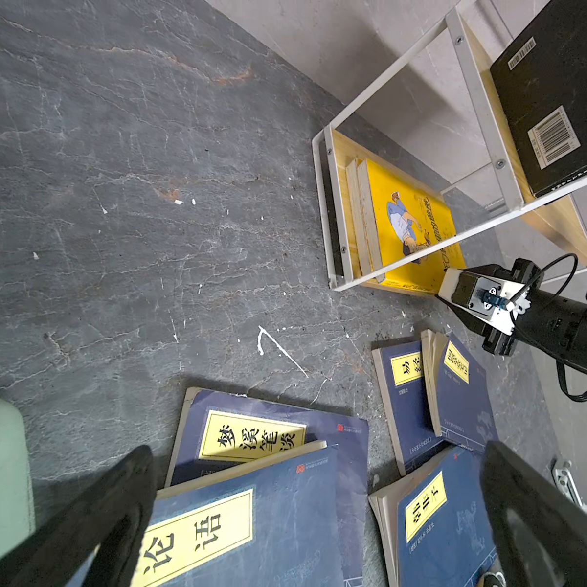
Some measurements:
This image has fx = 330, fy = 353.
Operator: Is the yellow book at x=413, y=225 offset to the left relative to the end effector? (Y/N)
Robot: N.
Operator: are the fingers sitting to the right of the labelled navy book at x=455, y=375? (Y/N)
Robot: N.
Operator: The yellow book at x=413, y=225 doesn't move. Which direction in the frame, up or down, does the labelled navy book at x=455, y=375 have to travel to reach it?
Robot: up
